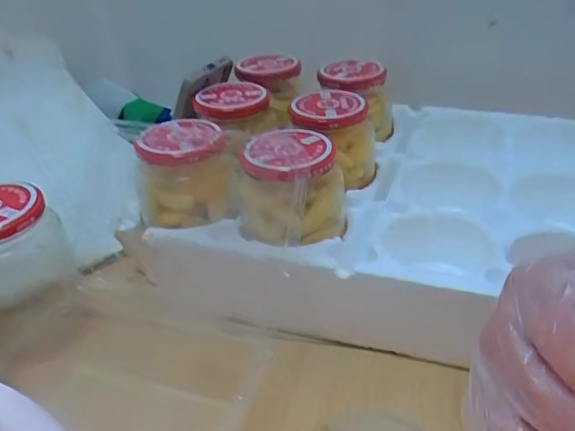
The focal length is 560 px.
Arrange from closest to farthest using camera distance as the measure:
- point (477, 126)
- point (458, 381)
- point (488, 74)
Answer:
point (458, 381) → point (477, 126) → point (488, 74)

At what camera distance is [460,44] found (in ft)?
2.056

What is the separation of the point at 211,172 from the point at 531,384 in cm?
33.4

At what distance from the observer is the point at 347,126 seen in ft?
1.624

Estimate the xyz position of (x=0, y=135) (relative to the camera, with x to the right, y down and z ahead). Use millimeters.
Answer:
(-269, -75, 545)

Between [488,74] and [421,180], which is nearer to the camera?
[421,180]

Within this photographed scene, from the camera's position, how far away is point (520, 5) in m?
0.620

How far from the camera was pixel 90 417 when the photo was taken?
1.296 feet

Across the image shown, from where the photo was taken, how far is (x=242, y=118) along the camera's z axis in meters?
0.523

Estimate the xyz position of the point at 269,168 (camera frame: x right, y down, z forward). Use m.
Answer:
(-0.013, -0.034, 0.404)

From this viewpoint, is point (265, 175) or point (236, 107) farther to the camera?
point (236, 107)

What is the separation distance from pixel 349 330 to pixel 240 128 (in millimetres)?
214

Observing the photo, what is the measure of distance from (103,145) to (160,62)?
253 millimetres

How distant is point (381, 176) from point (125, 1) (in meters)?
0.418

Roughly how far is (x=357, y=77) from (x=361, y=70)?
0.011 m

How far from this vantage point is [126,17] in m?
0.743

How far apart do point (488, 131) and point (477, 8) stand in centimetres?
12.4

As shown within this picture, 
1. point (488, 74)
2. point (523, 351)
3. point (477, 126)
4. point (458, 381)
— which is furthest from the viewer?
point (488, 74)

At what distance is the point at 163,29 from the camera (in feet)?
2.355

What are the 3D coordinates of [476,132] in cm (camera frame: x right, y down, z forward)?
(20.1, -8.8, 58.3)

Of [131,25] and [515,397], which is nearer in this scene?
[515,397]

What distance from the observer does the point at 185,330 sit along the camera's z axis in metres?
0.424

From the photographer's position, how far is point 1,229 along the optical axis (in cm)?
39.3
